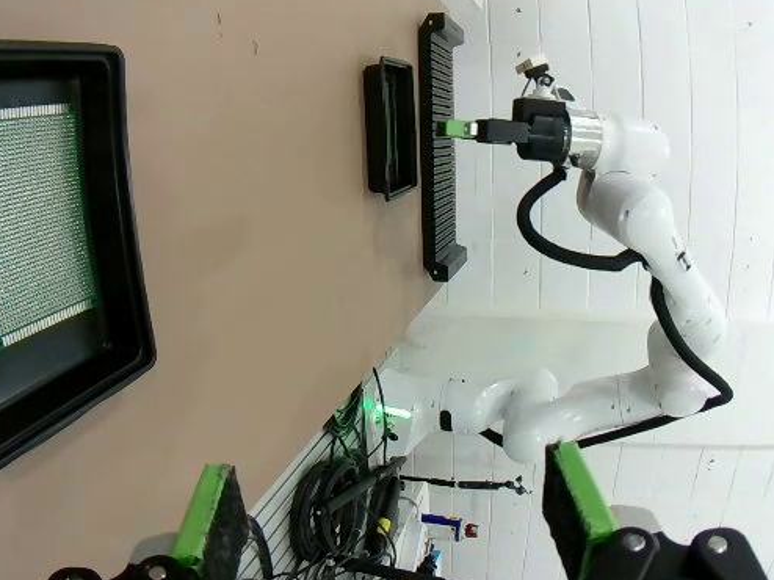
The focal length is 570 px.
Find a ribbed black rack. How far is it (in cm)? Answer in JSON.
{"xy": [439, 33], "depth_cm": 92.5}
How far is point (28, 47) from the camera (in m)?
0.206
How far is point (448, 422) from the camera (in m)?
1.157
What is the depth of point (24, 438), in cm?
22.0
